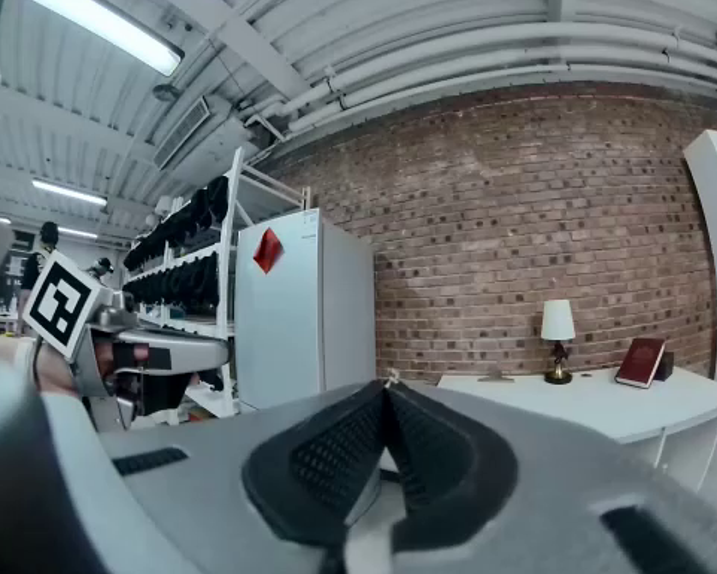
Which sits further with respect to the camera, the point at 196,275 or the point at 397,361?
the point at 397,361

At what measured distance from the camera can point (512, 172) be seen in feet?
3.256

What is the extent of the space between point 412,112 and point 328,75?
632 mm

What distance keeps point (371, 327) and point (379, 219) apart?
668 millimetres

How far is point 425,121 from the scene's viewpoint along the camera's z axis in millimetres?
1256

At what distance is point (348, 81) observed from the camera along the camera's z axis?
109.0 centimetres

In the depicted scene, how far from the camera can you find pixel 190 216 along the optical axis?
3.856 feet

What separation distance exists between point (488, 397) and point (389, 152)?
5.034 ft

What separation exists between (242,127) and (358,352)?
196.9 centimetres

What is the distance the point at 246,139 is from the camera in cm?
168.9

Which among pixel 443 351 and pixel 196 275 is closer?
pixel 196 275

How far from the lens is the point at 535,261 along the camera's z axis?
93.5 centimetres

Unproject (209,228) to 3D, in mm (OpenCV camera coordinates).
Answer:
(-895, -330, 1213)

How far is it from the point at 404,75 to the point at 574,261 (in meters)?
1.479

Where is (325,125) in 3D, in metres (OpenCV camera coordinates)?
(-0.312, -1.367, 1.666)

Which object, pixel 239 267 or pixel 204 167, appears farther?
pixel 204 167

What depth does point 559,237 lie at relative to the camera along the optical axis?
871mm

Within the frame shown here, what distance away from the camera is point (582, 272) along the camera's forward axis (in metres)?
0.811

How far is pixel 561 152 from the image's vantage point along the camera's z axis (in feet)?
2.756

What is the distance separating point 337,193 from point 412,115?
0.783 meters

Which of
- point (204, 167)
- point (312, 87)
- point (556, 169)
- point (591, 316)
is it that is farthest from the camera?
point (204, 167)

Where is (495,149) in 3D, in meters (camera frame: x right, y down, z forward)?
(0.791, -0.803, 1.034)

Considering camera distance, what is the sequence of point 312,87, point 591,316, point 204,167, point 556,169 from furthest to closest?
point 204,167 → point 312,87 → point 556,169 → point 591,316
